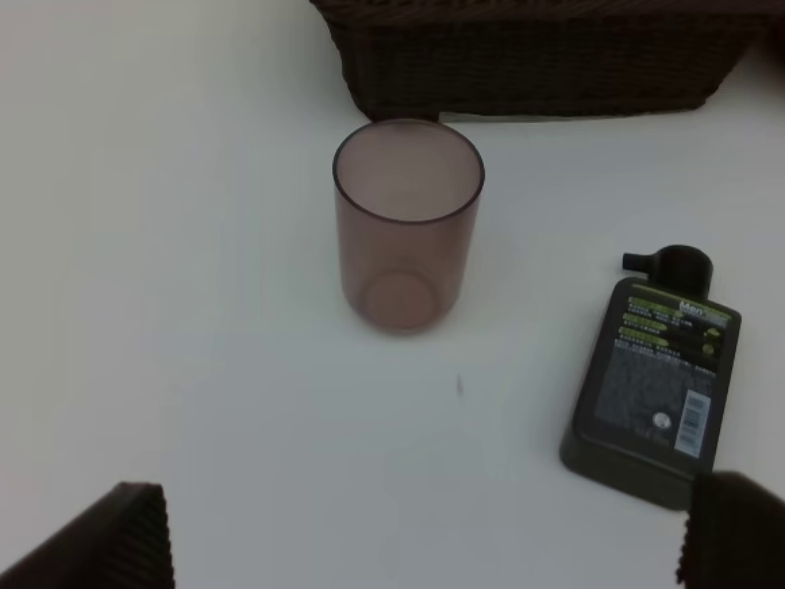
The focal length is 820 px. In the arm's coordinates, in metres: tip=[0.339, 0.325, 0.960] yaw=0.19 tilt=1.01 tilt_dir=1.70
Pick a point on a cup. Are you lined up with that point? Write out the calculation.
Cup: at (408, 176)
Spot straight below the gripper: below the picture
Error right in the picture: about 0.016 m
Error up in the picture: about 0.242 m
Picture right, in the arm's axes = (cos(yaw), sin(yaw)) = (cos(0.19), sin(0.19)) = (0.982, 0.189)
Picture up, in the arm's axes = (-sin(yaw), cos(yaw)) = (-0.189, 0.982)
Move = error right * picture right + error up * picture up = 0.016 * (0.982, 0.189) + 0.242 * (-0.189, 0.982) = (-0.030, 0.241) m
Goal = tip + move = (0.339, 0.325) + (-0.030, 0.241) = (0.309, 0.566) m
Distance to move = sqrt((-0.030)^2 + 0.241^2) = 0.243 m
Lined up (within 0.02 m)? 0.243 >= 0.02, so no
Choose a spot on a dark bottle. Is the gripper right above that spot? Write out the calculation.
Dark bottle: at (643, 432)
Spot straight below the gripper: below the picture
Error right in the picture: about 0.123 m
Error up in the picture: about 0.116 m
Picture right, in the arm's axes = (cos(yaw), sin(yaw)) = (cos(0.19), sin(0.19)) = (0.982, 0.189)
Picture up, in the arm's axes = (-sin(yaw), cos(yaw)) = (-0.189, 0.982)
Move = error right * picture right + error up * picture up = 0.123 * (0.982, 0.189) + 0.116 * (-0.189, 0.982) = (0.099, 0.137) m
Goal = tip + move = (0.339, 0.325) + (0.099, 0.137) = (0.438, 0.462) m
Distance to move = sqrt(0.099^2 + 0.137^2) = 0.169 m
Lined up (within 0.02 m)? 0.169 >= 0.02, so no
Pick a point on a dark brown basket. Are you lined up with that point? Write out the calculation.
Dark brown basket: at (489, 45)
Spot straight below the gripper: below the picture
Error right in the picture: about 0.063 m
Error up in the picture: about 0.343 m
Picture right, in the arm's axes = (cos(yaw), sin(yaw)) = (cos(0.19), sin(0.19)) = (0.982, 0.189)
Picture up, in the arm's axes = (-sin(yaw), cos(yaw)) = (-0.189, 0.982)
Move = error right * picture right + error up * picture up = 0.063 * (0.982, 0.189) + 0.343 * (-0.189, 0.982) = (-0.003, 0.349) m
Goal = tip + move = (0.339, 0.325) + (-0.003, 0.349) = (0.336, 0.674) m
Distance to move = sqrt((-0.003)^2 + 0.349^2) = 0.349 m
Lined up (within 0.02 m)? 0.349 >= 0.02, so no
